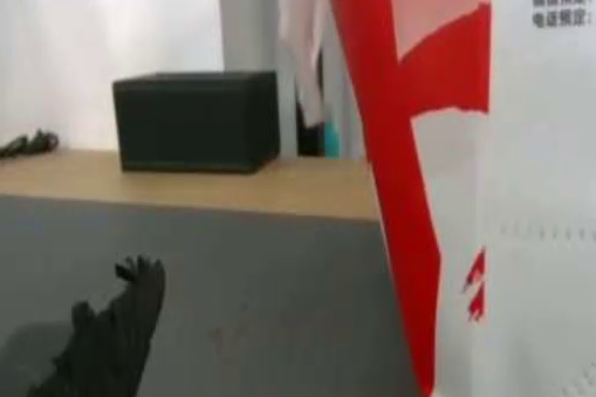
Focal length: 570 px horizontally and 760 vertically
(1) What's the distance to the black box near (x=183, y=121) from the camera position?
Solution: 787 millimeters
